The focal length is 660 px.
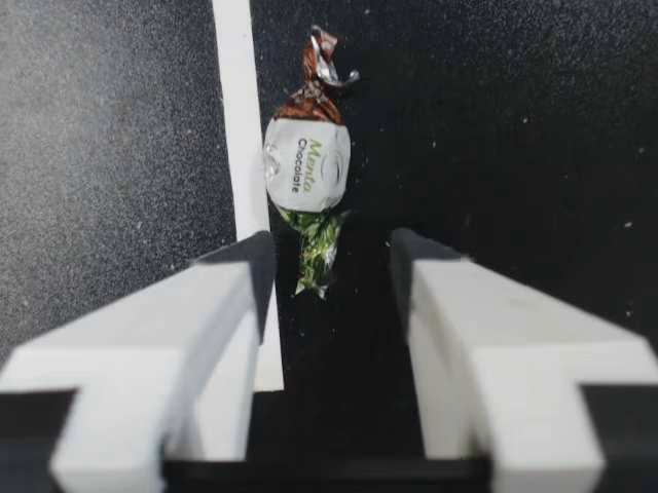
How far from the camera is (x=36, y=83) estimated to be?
162 millimetres

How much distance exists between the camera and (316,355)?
0.553 ft

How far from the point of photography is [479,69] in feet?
0.517

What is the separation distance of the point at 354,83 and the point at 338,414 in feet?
0.276

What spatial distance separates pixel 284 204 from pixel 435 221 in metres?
0.038

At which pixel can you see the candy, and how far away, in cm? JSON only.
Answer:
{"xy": [307, 164], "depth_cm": 15.4}

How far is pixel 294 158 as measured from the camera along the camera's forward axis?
0.504ft

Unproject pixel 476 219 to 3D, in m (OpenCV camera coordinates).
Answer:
(0.037, -0.009, 0.162)

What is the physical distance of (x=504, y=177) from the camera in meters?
0.161

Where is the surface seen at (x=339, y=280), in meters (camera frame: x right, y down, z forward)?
(0.003, 0.006, 0.166)

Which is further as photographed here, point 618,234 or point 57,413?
point 618,234

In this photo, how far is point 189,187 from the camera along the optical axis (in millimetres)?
164

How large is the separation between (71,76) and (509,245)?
116 millimetres

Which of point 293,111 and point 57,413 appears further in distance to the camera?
point 293,111

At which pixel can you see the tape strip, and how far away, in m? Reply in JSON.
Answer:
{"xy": [234, 112], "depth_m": 0.161}

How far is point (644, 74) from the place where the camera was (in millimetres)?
157

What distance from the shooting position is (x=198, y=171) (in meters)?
0.163

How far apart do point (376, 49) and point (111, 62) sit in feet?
0.213
